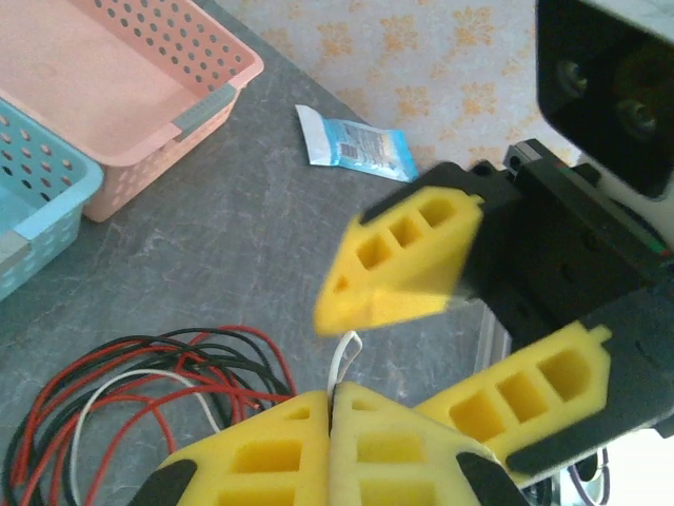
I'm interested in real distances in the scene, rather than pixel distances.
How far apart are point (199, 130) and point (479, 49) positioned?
15.08 inches

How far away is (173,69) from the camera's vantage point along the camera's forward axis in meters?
0.428

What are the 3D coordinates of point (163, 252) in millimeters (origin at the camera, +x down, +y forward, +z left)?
(-1, 337, 137)

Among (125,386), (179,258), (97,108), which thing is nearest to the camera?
(125,386)

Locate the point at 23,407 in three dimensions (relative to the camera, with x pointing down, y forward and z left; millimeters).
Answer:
(91, 243, 183)

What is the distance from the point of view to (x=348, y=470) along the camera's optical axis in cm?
5.9

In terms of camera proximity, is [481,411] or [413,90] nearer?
[481,411]

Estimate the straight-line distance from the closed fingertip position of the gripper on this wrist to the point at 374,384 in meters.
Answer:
0.291

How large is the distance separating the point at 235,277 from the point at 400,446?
0.301 meters

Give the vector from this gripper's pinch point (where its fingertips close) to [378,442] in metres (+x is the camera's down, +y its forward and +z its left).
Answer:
(-0.002, -0.023, -0.007)

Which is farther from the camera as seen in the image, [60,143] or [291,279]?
[291,279]

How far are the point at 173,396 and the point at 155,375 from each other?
0.027 meters

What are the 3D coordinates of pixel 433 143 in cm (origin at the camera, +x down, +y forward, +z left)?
(-17.0, 64.1, -15.7)

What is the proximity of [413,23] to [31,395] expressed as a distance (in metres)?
0.568

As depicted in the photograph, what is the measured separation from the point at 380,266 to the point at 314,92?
483 mm

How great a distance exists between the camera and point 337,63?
61.5 centimetres

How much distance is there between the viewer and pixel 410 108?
61.8 centimetres

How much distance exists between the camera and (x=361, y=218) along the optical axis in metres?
0.142

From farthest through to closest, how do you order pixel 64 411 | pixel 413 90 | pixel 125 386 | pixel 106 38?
1. pixel 413 90
2. pixel 106 38
3. pixel 125 386
4. pixel 64 411

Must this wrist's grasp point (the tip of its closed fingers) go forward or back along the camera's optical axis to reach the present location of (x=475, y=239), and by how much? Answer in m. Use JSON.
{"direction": "forward", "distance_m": 0.045}

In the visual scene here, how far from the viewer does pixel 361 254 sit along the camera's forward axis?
0.139 metres

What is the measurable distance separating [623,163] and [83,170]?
0.899 ft

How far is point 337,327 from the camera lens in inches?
5.36

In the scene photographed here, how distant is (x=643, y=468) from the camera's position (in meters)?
0.493

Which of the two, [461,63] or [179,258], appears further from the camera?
[461,63]

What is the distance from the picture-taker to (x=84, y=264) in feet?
0.987

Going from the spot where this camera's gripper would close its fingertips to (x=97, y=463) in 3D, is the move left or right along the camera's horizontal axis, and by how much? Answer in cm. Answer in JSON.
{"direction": "left", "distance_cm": 14.2}
